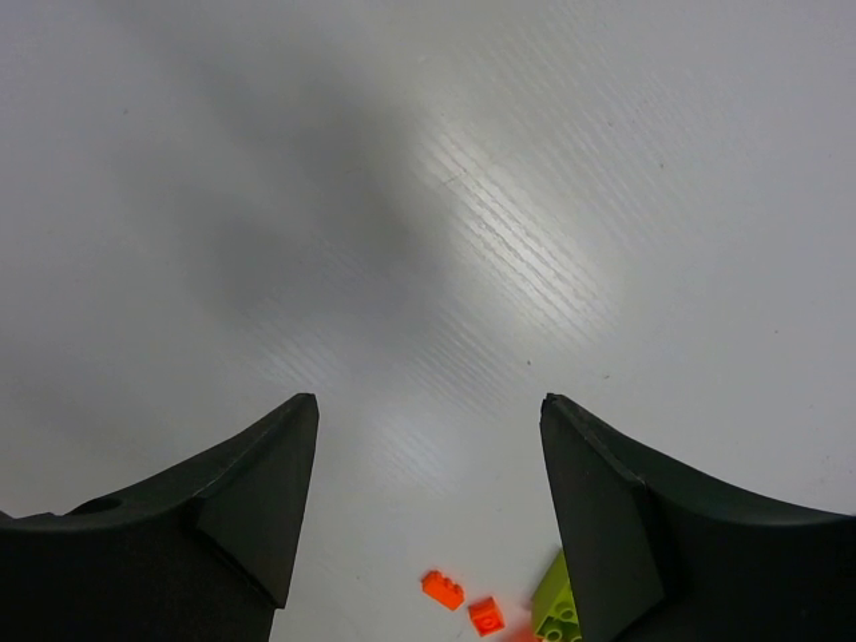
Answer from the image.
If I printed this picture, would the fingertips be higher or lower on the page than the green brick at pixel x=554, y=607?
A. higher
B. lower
A.
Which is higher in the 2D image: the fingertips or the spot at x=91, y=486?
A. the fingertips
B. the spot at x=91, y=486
A.
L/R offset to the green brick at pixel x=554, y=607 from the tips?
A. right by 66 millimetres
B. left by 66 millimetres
A.
